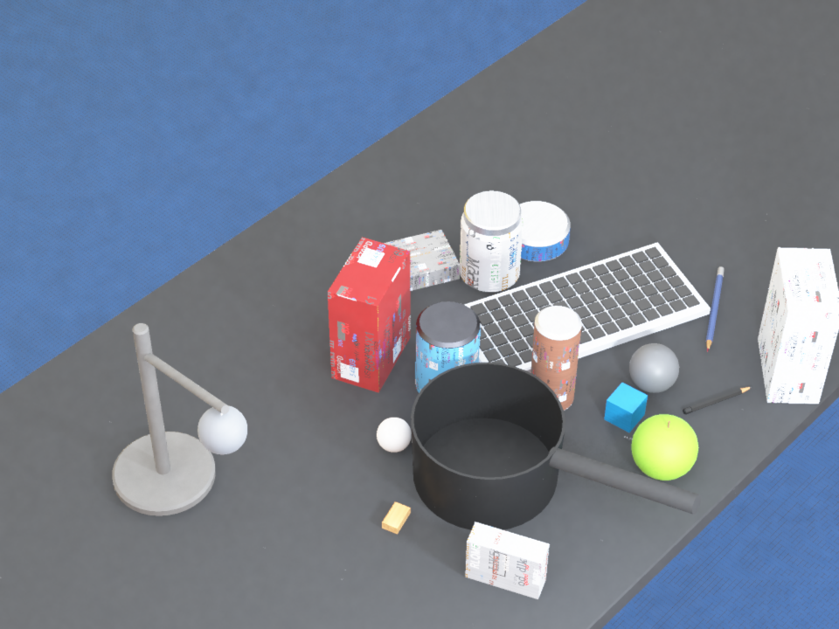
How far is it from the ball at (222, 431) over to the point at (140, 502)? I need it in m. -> 0.26
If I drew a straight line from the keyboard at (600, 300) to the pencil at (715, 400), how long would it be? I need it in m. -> 0.20
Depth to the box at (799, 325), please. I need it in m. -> 1.90
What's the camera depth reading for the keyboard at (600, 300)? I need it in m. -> 2.10
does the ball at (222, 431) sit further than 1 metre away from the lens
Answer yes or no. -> yes
